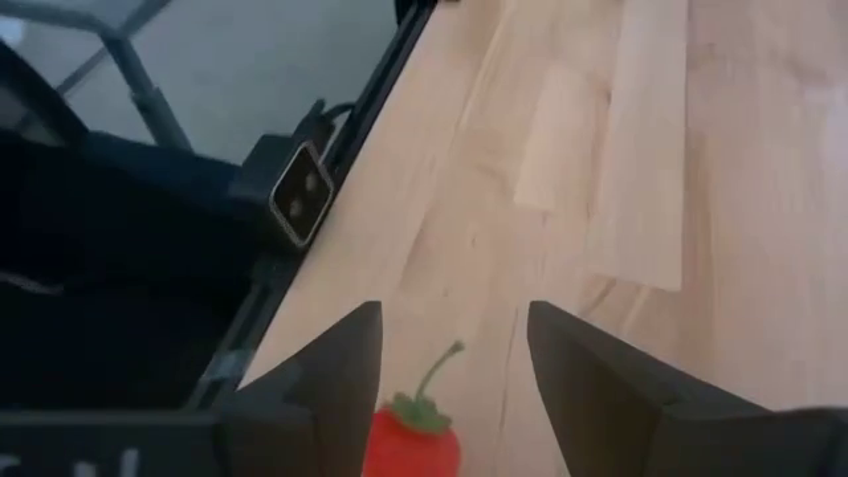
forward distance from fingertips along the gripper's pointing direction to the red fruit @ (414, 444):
22 millimetres
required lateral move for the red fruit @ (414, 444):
Left
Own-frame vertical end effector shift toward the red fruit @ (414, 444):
Down
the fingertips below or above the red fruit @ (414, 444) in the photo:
Above
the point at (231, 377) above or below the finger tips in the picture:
Below
